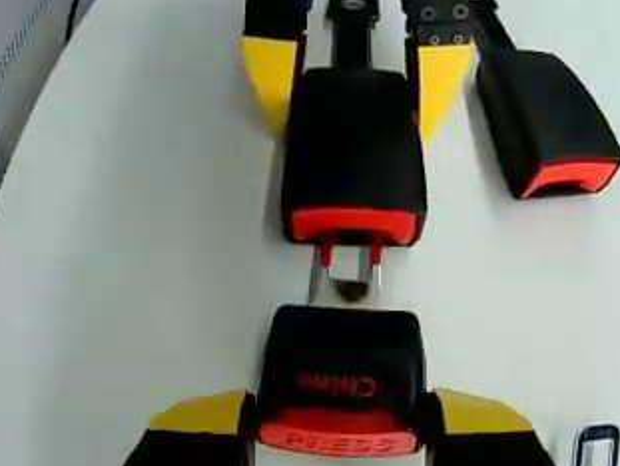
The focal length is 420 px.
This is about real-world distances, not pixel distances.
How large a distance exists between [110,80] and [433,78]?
16.8 centimetres

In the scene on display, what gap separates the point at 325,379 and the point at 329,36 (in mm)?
174

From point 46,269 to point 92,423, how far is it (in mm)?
69

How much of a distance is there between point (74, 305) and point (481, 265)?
0.164 meters

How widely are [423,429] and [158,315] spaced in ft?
0.335

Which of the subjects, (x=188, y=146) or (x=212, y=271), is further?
(x=188, y=146)

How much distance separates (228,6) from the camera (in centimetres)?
22.5

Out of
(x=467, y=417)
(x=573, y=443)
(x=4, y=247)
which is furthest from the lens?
(x=4, y=247)

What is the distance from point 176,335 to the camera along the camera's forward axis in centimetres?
14.8

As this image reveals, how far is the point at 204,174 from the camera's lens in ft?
0.578

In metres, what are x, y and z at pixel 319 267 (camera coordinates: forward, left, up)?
(0.154, -0.004, -0.013)

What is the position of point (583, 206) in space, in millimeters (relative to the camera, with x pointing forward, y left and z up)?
(165, -125, 12)

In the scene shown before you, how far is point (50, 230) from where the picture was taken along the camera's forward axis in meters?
0.167

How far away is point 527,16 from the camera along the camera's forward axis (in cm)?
22.1

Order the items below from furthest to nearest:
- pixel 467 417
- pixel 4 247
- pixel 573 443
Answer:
pixel 4 247
pixel 573 443
pixel 467 417

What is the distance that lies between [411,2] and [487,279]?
0.107 metres

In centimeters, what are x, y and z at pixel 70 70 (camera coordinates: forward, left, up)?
(21.0, 14.3, 9.5)

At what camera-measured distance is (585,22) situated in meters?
0.223

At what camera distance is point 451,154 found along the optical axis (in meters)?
0.177

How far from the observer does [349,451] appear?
11.1 centimetres

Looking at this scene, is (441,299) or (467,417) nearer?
(467,417)

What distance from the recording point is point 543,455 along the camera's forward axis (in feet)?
0.230
